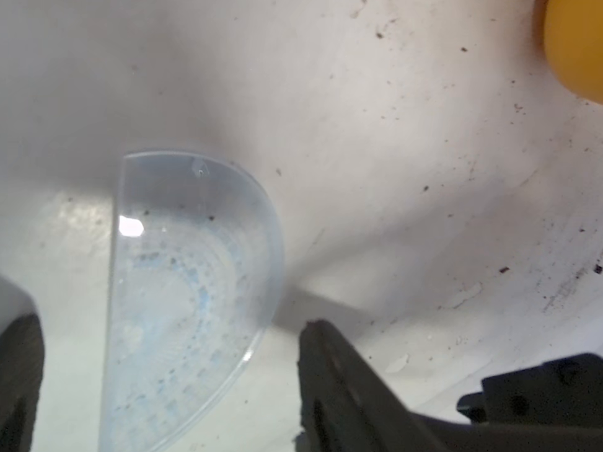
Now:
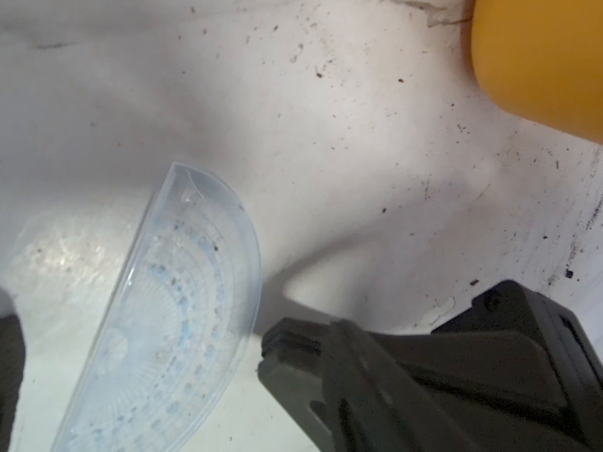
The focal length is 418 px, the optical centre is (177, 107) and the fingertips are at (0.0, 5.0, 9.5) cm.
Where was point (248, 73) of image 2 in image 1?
[304, 26]
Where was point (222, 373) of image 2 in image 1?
[237, 361]
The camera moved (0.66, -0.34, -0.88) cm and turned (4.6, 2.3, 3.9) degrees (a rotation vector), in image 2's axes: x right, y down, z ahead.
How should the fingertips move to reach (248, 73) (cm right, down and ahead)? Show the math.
In image 1: (304, 26)
Lens distortion: small
Without the rotation = (304, 26) rotated by (-4.6, -2.3, -3.9) degrees = (280, 53)
Shift in x = 280 − 248 = 32 px
Pixels from centre = 280 − 177 = 103 px
Depth = (focal length × move right − pixels from centre × move ahead) ÷ shift = (418 × 0.66 − 103 × (-0.88)) ÷ 32 = (275.88 − (-90.64)) ÷ 32 = 366.52 ÷ 32 = 11.5 cm
Right of the camera = (x − centre x) × depth ÷ focal length = (248 − 177) × 11.5 ÷ 418 = 2.0 cm
Down from the camera = (y − centre y) × depth ÷ focal length = (73 − 107) × 11.5 ÷ 418 = -0.9 cm
From the fingertips = (right, down, depth) − fingertips = (2.0, -0.9, 11.5) − (0.0, 5.0, 9.5) = (2.0, -5.9, 2.0) cm
Would the fingertips close on that exact spot? no
